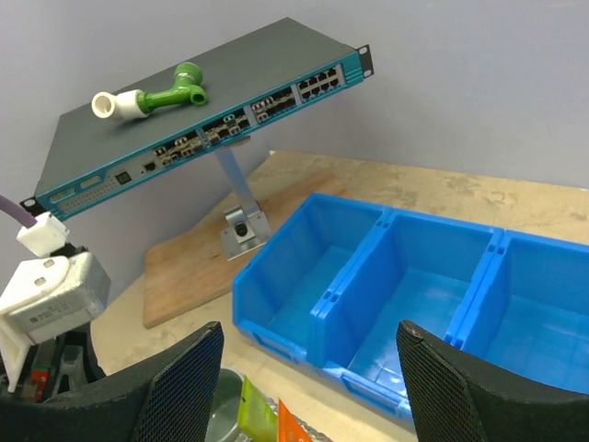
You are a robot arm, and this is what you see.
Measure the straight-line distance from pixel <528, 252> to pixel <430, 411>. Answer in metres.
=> I get 0.431 m.
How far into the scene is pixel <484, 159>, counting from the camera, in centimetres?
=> That's 70.9 cm.
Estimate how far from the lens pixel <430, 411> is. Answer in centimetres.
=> 10.2 cm or so.
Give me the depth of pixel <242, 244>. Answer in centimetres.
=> Roughly 78.2 cm.
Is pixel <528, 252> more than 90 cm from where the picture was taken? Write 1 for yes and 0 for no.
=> 0
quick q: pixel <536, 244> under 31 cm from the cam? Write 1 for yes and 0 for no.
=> 0
